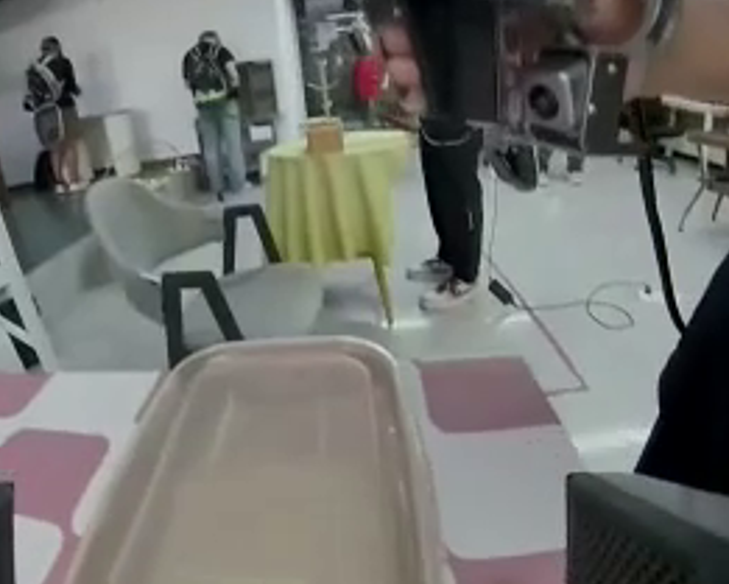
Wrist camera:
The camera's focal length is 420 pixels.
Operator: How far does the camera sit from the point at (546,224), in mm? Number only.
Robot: 2780
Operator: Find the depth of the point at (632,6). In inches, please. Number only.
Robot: 5.6
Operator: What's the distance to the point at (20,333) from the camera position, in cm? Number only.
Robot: 113.0
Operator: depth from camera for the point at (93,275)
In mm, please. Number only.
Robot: 2298
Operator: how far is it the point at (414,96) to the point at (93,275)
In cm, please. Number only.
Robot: 272.4
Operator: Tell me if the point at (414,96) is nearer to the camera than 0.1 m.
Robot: no
